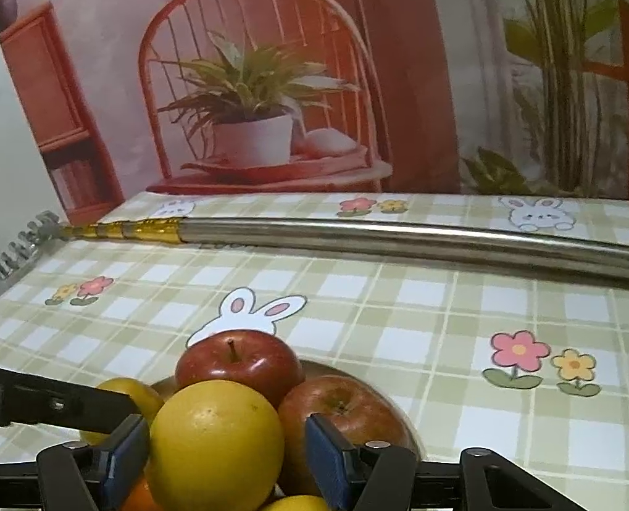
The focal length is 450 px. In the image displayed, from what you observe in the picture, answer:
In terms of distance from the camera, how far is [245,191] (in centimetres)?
83.2

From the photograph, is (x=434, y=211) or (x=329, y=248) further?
(x=434, y=211)

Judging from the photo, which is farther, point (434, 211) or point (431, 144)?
point (431, 144)

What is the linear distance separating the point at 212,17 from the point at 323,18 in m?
0.183

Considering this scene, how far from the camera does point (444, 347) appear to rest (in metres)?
0.300

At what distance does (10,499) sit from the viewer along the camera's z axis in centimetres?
6.8

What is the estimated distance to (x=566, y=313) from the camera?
0.303 metres

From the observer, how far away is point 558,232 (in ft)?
1.322

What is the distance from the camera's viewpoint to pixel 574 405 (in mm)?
233

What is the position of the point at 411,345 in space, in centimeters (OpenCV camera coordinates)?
(6.7, 6.0, 30.6)

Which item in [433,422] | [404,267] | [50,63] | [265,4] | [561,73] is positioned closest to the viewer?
[433,422]

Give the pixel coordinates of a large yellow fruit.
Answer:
(216,455)

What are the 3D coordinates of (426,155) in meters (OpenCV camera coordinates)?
(0.182, -0.160, 0.711)

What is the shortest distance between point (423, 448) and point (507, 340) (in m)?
0.106

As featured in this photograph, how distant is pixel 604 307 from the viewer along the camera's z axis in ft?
0.978

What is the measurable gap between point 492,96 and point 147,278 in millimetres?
546

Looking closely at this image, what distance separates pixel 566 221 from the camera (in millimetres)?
419

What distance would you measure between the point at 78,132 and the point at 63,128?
0.139ft
